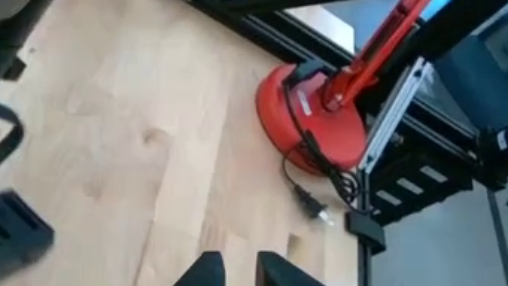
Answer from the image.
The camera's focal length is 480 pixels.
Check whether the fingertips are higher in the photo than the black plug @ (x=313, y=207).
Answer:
No.
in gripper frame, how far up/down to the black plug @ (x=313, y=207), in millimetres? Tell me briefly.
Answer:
Shift 143 mm down.
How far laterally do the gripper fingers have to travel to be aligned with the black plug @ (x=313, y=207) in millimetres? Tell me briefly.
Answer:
My estimate is 116 mm to the right.
